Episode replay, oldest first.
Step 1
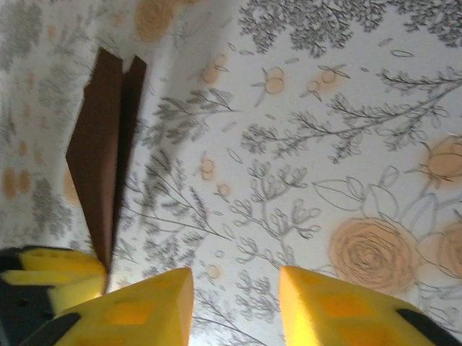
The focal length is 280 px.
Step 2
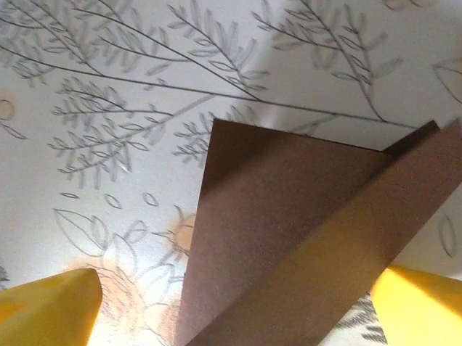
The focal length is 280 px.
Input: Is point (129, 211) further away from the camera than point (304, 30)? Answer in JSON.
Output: {"result": true}
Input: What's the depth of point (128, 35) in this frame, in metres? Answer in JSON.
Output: {"result_m": 0.098}
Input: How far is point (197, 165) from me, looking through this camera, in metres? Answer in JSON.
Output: {"result_m": 0.100}
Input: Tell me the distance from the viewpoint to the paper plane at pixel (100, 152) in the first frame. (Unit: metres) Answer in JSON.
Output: {"result_m": 0.229}
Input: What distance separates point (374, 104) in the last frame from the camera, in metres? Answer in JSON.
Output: {"result_m": 0.086}
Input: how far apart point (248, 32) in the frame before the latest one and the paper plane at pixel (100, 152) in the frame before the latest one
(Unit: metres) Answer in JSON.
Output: {"result_m": 0.146}
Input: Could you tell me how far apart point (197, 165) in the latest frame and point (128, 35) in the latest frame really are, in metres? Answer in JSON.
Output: {"result_m": 0.051}
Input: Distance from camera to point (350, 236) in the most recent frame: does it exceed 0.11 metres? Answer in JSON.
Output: {"result": false}
